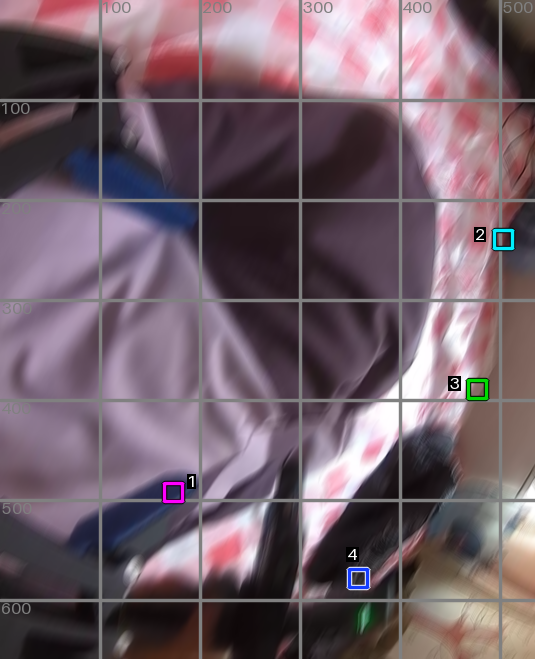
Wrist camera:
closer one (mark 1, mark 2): Mark 1.
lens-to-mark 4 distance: 0.524 m.
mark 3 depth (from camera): 0.866 m.
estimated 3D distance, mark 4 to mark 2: 1.000 m.
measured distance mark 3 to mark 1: 1.099 m.
